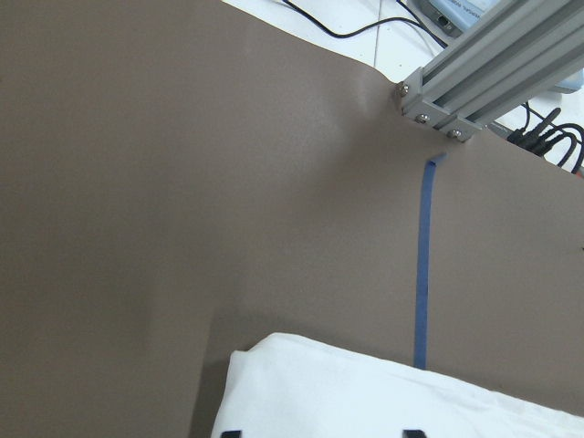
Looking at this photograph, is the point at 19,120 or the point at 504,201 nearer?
the point at 19,120

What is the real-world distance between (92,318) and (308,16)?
40.1 cm

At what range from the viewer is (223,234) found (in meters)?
0.243

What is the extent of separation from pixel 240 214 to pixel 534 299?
250 millimetres

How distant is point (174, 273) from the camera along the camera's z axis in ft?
0.739

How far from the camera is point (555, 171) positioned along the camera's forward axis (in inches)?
15.98

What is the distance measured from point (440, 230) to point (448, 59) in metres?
0.121

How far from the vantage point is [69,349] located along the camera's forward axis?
0.639 feet

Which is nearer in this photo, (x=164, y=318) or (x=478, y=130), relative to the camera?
(x=164, y=318)

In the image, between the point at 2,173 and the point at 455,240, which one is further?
the point at 455,240

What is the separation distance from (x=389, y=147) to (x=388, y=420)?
0.187 metres

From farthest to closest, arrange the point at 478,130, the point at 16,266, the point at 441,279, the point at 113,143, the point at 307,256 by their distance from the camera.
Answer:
1. the point at 478,130
2. the point at 441,279
3. the point at 307,256
4. the point at 113,143
5. the point at 16,266

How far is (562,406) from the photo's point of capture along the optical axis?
32.0cm

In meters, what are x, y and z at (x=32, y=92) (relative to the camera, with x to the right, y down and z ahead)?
(-0.136, -0.067, 0.221)

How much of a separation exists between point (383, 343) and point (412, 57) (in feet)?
1.300

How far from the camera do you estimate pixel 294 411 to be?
21.9cm

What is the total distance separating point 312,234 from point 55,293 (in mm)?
145

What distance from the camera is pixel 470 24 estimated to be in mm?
550

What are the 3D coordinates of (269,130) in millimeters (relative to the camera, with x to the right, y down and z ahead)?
(-15, -60, 278)

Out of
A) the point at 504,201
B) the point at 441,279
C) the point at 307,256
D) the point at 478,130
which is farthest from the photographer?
the point at 504,201

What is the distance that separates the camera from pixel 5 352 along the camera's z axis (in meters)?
0.184

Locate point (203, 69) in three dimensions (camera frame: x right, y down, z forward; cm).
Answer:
(-5.6, -9.7, 27.0)

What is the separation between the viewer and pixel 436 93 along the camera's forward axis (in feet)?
1.003
